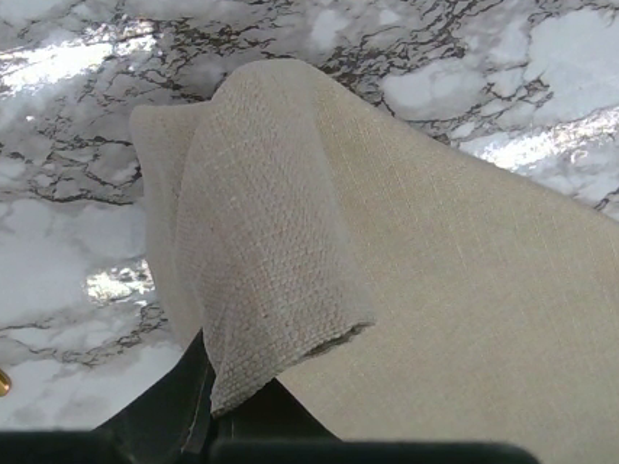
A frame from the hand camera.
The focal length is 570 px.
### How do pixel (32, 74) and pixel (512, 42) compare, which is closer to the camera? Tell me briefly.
It looks like pixel (32, 74) is nearer.

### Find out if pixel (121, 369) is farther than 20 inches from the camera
no

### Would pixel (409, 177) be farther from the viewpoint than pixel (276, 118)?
yes

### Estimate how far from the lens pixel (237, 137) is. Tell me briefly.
5.4 inches.

